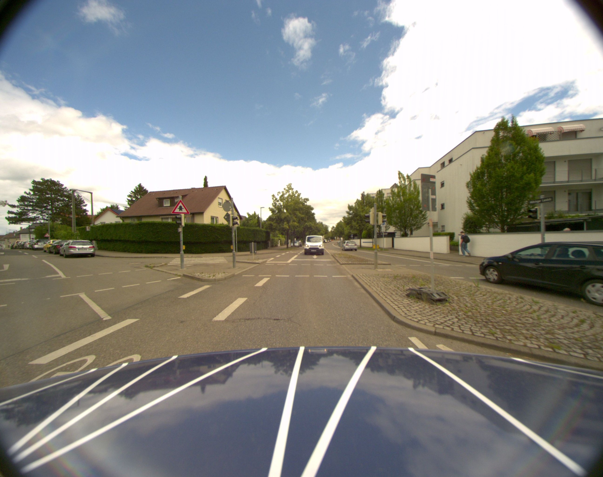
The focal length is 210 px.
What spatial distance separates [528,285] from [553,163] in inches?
972

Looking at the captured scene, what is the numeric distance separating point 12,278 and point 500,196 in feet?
91.9

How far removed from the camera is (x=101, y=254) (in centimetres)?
2041

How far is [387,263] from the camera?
14.2m

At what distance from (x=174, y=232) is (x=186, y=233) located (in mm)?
984

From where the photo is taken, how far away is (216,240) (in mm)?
21415

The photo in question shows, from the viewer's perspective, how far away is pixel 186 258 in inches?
720

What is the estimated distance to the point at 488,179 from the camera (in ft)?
56.1

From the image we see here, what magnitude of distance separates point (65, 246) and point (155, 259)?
7.73 metres

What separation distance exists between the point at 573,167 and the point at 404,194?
1468 centimetres

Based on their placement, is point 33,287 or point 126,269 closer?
point 33,287

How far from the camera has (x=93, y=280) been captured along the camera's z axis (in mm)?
9234

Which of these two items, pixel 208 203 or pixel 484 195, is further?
pixel 208 203

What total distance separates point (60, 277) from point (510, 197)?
26.1m

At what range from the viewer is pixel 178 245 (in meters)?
20.3

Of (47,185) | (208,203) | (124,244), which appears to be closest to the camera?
(124,244)

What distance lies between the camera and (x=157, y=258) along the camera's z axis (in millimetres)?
17784

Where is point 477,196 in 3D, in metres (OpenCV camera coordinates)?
(13.43, -3.38, 16.29)

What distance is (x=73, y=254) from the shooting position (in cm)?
1690

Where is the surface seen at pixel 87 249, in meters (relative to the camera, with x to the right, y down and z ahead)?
(-17.84, 0.71, 17.52)

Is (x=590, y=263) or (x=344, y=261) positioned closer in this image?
(x=590, y=263)

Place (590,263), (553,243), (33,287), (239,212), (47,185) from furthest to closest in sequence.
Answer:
1. (47,185)
2. (239,212)
3. (553,243)
4. (33,287)
5. (590,263)

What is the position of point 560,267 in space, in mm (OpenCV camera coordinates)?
(6528, 672, 5354)
